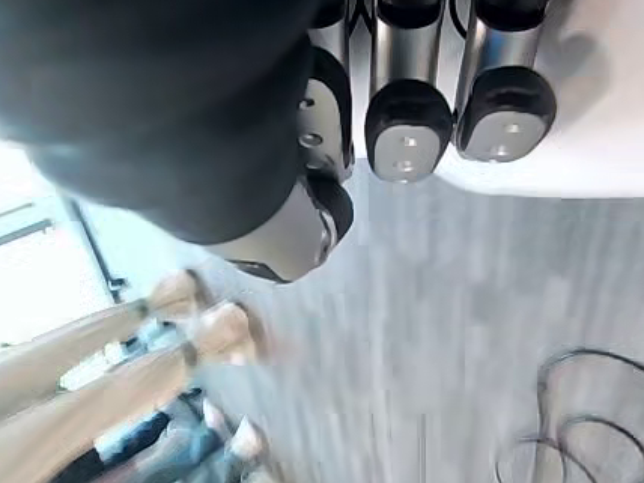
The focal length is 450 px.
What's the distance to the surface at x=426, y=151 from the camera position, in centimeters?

about 10 cm

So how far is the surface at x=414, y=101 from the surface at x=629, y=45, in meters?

about 0.05 m

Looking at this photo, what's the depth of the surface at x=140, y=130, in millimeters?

about 57 mm

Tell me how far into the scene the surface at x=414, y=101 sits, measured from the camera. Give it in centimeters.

about 9 cm

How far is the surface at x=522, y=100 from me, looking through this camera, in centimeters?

about 8 cm

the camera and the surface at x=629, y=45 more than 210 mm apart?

nope

